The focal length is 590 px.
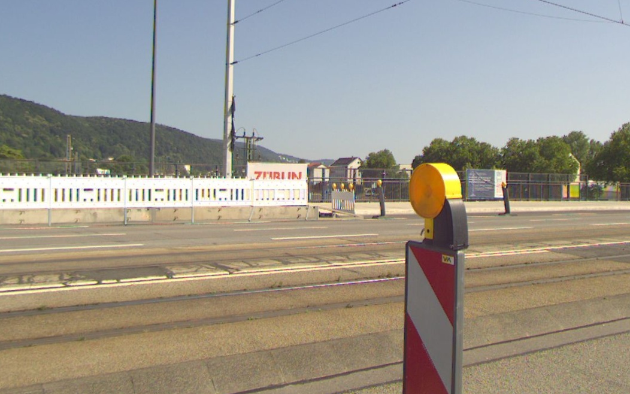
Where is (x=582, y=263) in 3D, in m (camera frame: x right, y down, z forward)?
(3.79, 0.90, 8.38)

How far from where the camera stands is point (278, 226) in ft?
51.8

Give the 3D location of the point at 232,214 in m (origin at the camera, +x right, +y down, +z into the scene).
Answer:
(-2.82, 0.57, 20.25)

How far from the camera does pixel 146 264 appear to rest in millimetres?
7815

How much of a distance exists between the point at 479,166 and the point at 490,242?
90.0ft

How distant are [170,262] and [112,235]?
599cm

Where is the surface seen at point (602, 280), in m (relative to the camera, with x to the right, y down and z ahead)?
(3.45, 0.96, 7.08)

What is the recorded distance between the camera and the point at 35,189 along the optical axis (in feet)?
56.8

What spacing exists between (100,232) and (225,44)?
1202 cm

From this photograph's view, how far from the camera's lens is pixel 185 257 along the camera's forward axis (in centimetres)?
846

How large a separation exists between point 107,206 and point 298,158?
13.7 m

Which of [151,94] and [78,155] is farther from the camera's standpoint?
[78,155]

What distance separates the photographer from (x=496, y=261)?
8.50m

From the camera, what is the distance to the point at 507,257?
883 cm

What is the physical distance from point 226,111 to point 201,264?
16.6 m

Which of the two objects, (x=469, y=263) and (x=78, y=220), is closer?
(x=469, y=263)

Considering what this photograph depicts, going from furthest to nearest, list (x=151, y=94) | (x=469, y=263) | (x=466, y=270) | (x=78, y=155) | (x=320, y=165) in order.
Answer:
(x=320, y=165)
(x=78, y=155)
(x=151, y=94)
(x=469, y=263)
(x=466, y=270)

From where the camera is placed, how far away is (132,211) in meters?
18.7

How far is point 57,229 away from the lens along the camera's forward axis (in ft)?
48.5

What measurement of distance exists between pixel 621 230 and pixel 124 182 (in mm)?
14031

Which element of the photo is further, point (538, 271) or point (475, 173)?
point (475, 173)

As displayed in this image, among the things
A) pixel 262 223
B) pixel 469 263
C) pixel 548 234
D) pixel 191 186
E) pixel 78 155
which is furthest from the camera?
pixel 78 155

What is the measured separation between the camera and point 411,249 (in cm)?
945
